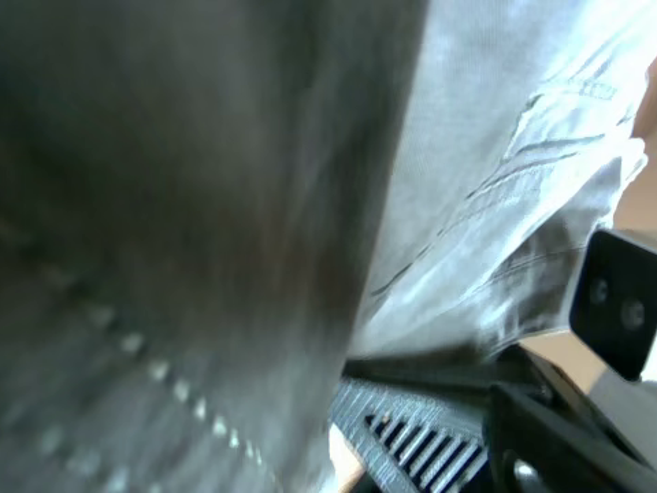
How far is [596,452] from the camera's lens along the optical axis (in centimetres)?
6.7

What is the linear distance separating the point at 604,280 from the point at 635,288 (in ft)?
0.043

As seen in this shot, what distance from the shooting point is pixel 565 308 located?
175 millimetres

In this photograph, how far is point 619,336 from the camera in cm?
14.9

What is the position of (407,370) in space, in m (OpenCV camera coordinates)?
(0.026, 0.041, 0.150)

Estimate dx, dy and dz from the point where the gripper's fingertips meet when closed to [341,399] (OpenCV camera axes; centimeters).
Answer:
(1.0, 1.5, 4.9)

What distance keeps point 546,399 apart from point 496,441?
6.8 cm

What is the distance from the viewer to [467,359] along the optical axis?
16.5 centimetres

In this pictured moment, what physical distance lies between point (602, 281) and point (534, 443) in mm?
103

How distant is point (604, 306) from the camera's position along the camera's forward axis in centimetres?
15.7

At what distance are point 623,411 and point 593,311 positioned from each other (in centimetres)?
3.7

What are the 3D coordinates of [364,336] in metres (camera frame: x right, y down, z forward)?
(0.011, 0.028, 0.142)

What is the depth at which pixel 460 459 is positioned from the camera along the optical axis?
143 millimetres

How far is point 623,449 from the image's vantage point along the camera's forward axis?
0.138 metres

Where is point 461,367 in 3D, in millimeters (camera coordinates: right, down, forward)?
(46, 42, 156)

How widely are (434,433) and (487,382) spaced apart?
0.080 feet

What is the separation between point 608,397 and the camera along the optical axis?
16.5 cm

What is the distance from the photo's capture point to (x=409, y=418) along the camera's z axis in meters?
0.142

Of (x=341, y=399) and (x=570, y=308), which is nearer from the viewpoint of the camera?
(x=341, y=399)

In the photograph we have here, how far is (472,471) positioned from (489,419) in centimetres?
6.1

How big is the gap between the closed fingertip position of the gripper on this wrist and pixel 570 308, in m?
0.125
